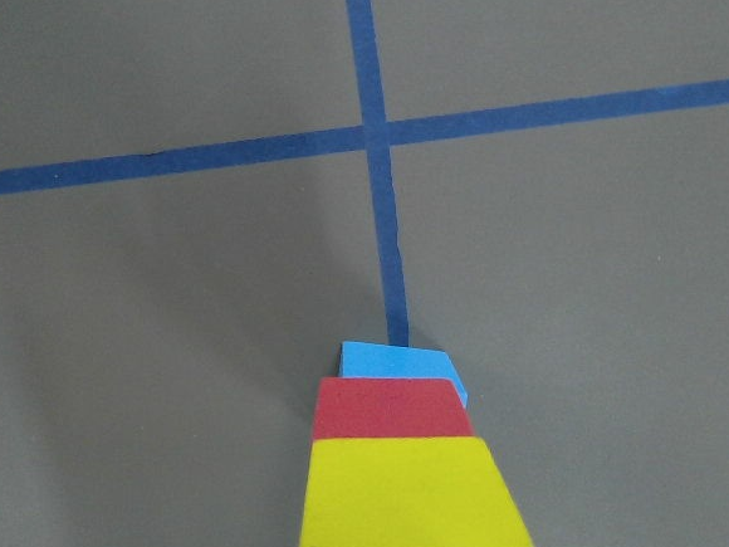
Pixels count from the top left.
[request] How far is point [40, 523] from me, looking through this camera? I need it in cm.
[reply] 27.9 centimetres
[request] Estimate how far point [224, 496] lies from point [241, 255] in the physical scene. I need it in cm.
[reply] 11.8 centimetres
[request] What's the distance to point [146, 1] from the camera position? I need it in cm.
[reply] 23.5 centimetres
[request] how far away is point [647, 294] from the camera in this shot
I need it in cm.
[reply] 26.7 centimetres
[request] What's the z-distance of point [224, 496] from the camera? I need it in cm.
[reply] 27.9 centimetres
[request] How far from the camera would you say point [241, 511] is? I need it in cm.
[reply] 28.1 centimetres
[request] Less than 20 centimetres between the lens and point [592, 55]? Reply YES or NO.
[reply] NO
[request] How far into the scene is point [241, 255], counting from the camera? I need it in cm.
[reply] 25.7 centimetres
